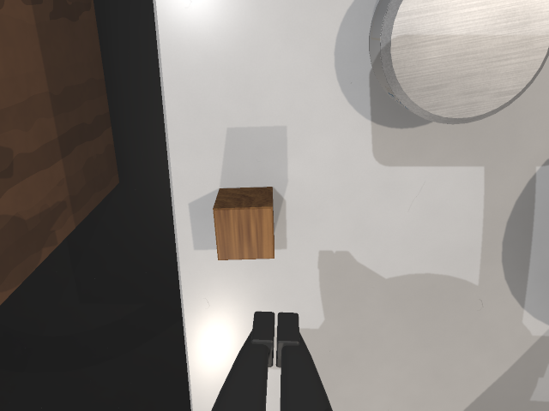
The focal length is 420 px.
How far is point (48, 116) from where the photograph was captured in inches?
30.94

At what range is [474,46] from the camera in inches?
8.01

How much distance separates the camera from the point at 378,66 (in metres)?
0.218

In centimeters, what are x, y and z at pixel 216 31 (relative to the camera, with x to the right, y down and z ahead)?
(-3.2, -9.6, 23.2)

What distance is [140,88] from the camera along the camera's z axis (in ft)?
3.472

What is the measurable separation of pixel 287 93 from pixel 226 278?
0.437ft

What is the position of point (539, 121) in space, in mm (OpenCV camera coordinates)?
(159, -51, 253)

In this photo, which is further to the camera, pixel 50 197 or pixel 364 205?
pixel 50 197

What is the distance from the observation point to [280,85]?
244 mm

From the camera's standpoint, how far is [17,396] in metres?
1.464

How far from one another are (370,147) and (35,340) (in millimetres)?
1465

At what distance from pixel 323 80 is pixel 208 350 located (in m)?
0.213

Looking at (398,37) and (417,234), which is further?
(417,234)

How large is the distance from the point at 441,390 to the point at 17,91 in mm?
737

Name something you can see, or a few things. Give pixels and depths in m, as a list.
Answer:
- can (458, 54): 0.205 m
- block (244, 223): 0.241 m

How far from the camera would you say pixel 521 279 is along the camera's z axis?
0.297 meters

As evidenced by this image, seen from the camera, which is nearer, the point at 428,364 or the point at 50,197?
the point at 428,364

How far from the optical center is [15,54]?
2.245 ft
